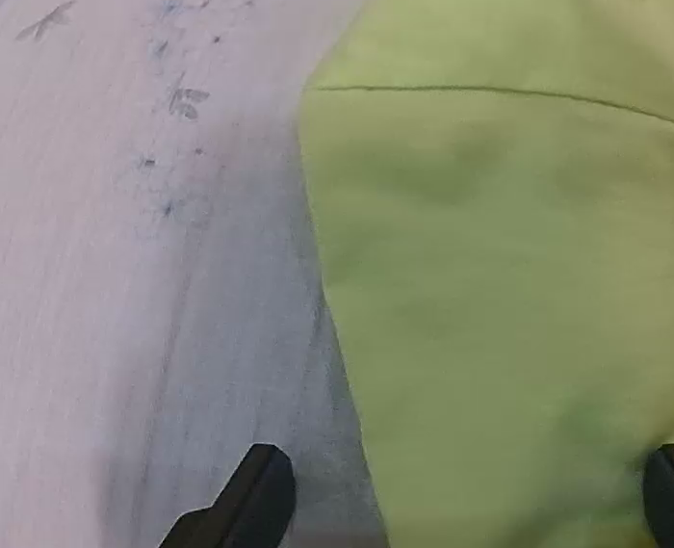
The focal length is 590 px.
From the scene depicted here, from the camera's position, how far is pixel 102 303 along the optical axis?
16.3cm

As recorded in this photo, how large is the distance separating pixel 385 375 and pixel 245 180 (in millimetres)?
72

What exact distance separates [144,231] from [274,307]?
48mm

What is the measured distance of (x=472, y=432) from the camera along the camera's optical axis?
11.4cm

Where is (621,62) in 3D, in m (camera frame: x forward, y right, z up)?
(0.129, 0.069, 0.054)

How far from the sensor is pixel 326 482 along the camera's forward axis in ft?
0.433

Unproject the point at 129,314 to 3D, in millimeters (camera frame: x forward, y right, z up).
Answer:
(160, -59, -11)

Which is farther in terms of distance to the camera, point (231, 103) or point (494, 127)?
point (231, 103)

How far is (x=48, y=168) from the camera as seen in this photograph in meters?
0.185

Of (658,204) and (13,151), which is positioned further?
(13,151)

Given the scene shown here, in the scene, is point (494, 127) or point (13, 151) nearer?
point (494, 127)

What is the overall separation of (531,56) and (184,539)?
0.130 m

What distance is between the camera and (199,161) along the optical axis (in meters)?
0.170

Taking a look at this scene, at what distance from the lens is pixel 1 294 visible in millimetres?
174

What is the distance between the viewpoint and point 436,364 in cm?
12.0

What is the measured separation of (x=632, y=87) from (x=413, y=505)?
0.109 meters

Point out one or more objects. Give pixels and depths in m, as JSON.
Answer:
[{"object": "pale floral cloth", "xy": [37, 243], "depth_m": 0.176}]

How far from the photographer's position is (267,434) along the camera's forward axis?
0.140 meters
